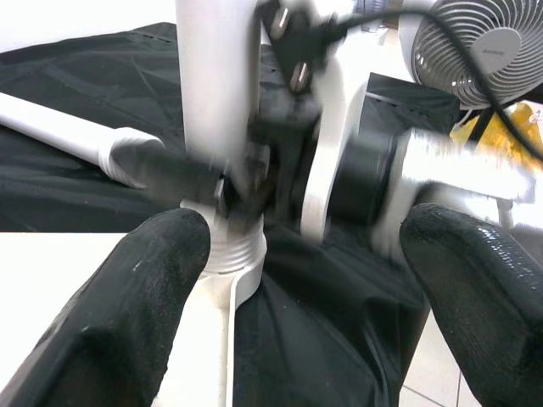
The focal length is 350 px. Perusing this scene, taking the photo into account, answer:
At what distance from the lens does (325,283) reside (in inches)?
8.58

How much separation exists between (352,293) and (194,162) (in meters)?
0.126

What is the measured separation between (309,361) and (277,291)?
4.6cm

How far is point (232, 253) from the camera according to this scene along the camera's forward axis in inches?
7.16

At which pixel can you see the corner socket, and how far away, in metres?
(233, 251), 0.182 metres

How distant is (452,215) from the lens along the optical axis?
0.264 feet

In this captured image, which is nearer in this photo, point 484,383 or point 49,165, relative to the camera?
point 484,383

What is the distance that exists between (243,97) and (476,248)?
0.110 meters

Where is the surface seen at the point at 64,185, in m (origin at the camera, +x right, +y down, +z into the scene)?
(-0.148, -0.013, 0.242)

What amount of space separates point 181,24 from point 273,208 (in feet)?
0.284

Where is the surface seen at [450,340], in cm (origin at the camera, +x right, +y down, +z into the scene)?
(4.1, 3.2, 8.0)

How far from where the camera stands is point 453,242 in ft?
0.249

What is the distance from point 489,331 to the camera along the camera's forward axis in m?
0.065

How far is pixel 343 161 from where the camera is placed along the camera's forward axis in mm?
140

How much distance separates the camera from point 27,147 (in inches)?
10.64

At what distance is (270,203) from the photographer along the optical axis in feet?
0.534

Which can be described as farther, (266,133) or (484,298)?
(266,133)

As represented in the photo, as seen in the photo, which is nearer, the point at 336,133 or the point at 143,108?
the point at 336,133
